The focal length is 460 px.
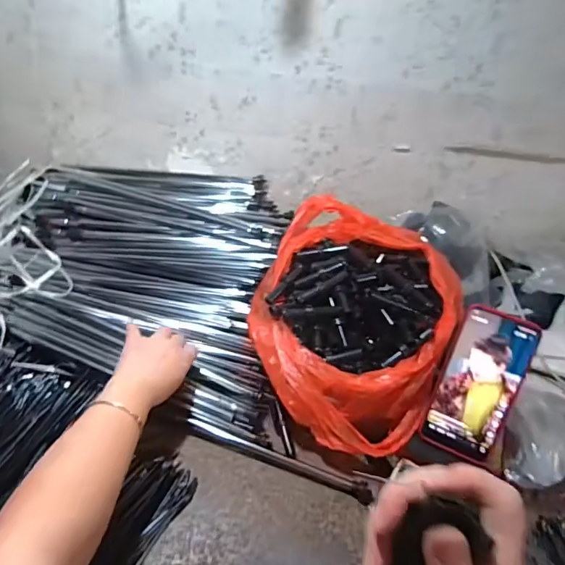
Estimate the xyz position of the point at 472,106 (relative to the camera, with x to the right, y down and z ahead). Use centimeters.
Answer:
(28.9, -26.7, 70.5)

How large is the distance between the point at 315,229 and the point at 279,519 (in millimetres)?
375

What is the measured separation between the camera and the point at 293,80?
70.5 cm

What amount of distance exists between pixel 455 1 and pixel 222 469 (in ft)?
2.235

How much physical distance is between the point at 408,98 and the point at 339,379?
454 mm

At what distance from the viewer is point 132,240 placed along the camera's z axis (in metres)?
0.751

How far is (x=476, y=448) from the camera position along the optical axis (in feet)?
1.673

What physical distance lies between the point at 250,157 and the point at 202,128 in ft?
0.301

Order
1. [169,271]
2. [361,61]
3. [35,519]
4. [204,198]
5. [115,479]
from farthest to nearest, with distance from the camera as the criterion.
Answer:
[204,198] > [169,271] > [361,61] > [115,479] > [35,519]

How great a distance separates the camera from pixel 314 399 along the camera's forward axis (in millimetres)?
535

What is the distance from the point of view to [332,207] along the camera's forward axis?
650 millimetres

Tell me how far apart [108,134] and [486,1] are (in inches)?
23.89

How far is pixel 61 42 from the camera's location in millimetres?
709

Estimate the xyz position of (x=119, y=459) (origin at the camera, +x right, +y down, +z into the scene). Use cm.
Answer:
(-14.1, 15.3, 40.0)

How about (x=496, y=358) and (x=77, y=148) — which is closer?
(x=496, y=358)

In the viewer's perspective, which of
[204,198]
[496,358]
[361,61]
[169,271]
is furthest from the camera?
[204,198]

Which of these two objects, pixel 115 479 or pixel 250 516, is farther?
pixel 250 516

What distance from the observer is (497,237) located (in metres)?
0.813

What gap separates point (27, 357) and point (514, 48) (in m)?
0.791

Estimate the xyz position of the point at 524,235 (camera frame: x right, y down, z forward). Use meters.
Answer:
(0.427, -0.084, 0.819)

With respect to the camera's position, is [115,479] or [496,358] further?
[496,358]

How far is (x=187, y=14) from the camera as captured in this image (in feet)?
2.181

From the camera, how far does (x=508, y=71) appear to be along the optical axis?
2.204 feet
